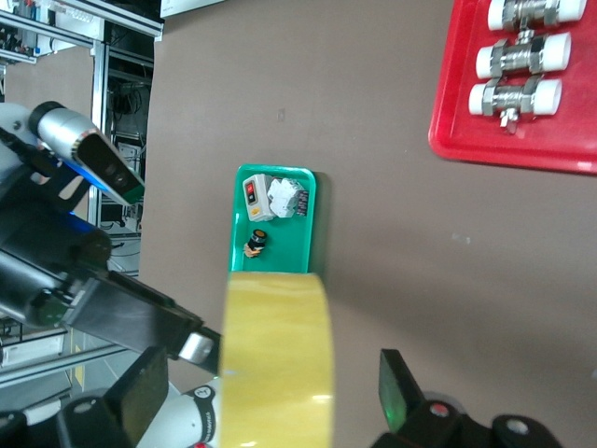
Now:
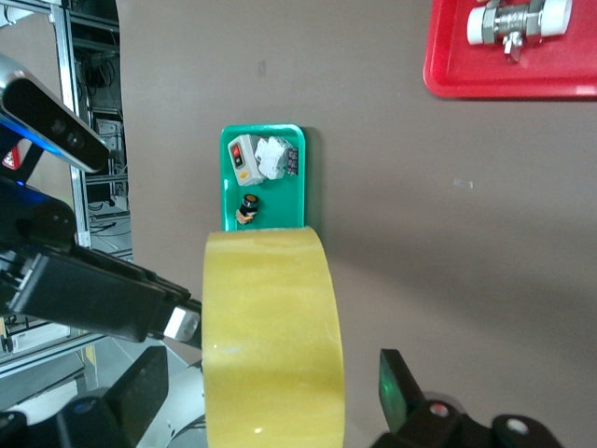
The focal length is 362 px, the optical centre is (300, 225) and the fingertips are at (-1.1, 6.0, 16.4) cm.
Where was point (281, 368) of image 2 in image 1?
[283, 390]
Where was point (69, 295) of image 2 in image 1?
[109, 315]
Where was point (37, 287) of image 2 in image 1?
[86, 305]
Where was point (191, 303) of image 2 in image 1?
[205, 330]
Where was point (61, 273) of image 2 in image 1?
[105, 294]
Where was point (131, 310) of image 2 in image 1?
[156, 331]
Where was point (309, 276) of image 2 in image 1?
[311, 316]
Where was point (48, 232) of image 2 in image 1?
[92, 258]
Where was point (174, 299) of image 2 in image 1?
[192, 325]
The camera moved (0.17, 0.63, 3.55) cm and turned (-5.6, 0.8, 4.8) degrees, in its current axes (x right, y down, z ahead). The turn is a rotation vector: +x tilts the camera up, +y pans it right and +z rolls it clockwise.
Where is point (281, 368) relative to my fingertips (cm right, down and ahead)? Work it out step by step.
In image 1: (283, 390)
Lens distortion: small, but the point shifts too little to triangulate reliably
Estimated depth ≈ 13.1 cm
Right of the camera = (x - centre x) * depth / focal length = (281 - 300) * 13.1 / 362 = -0.7 cm
Down from the camera = (y - centre y) * depth / focal length = (368 - 225) * 13.1 / 362 = 5.2 cm
Offset = (right, down, depth) - fingertips = (-0.7, 5.2, 13.1) - (-1.1, 6.0, 16.4) = (0.4, -0.8, -3.3) cm
Is that point where the fingertips would close? maybe
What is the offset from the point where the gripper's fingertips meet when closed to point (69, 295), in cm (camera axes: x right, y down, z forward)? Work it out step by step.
In image 1: (109, 315)
Lens distortion: small
With the camera's turn undone = (109, 315) rotated by (5.6, -0.8, -4.8) degrees = (113, 294)
Shift in x = 113 - 69 = 44 px
Pixels from centre = 113 - 300 = -187 px
Depth = (focal length * move right - pixels from centre * move ahead) / shift = (362 * 0.17 - (-187) * 3.55) / 44 = (61.54 - (-663.85)) / 44 = 725.39 / 44 = 16.5 cm
Right of the camera ≈ -10.7 cm
Down from the camera ≈ 3.2 cm
Offset = (right, down, depth) - fingertips = (-10.7, 3.2, 16.5) - (-1.1, 6.0, 16.4) = (-9.6, -2.8, 0.1) cm
Is that point where the fingertips would close? no
